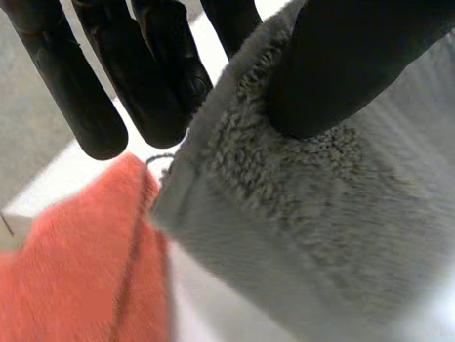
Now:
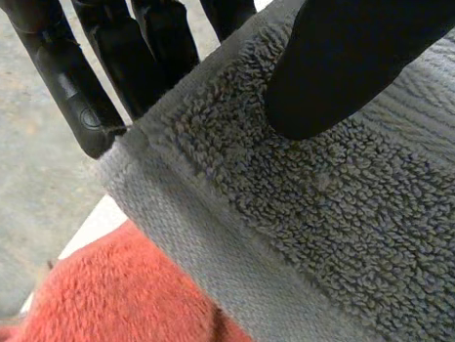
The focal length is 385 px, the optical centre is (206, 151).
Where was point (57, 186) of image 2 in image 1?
[5, 152]
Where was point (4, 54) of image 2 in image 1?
out of view
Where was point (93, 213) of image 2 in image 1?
[35, 179]
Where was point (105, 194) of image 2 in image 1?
[48, 165]
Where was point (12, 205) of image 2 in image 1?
out of view
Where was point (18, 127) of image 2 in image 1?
out of view
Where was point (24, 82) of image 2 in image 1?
out of view
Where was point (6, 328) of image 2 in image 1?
out of view
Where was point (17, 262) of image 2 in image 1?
out of view
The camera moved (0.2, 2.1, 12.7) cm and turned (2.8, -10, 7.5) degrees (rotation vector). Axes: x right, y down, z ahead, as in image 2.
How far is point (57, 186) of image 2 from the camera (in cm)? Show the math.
Same point in image 1: (5, 152)
Lens distortion: small
Corrected for the turn = (5, 152) rotated by (-2.8, 10, -7.5) degrees = (86, 190)
Parallax in x = 86 - 57 = 29 px
Pixels from centre = 86 - 206 = -120 px
Depth = (focal length * move right - pixels from centre * move ahead) / parallax = (385 * 0.2 - (-120) * 12.7) / 29 = (77 - (-1524)) / 29 = 1601 / 29 = 55.2 cm
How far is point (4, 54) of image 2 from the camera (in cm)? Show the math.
Same point in image 1: out of view, so can't triangulate
Depth: about 49.4 cm
